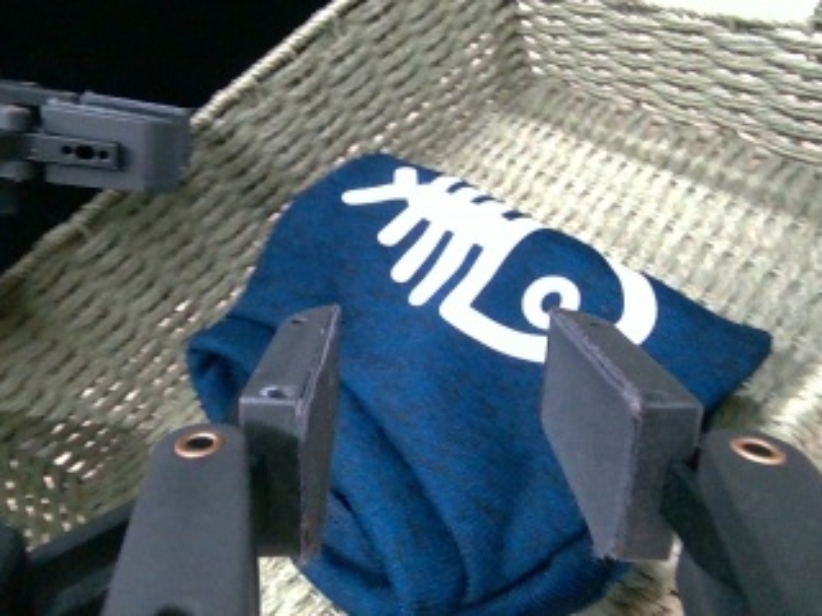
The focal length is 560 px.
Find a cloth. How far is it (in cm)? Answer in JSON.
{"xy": [458, 535], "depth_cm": 17.6}
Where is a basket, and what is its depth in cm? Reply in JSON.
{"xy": [710, 139], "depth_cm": 28.5}
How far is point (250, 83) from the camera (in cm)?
26.7
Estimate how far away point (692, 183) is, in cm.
27.4
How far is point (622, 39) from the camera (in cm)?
29.0
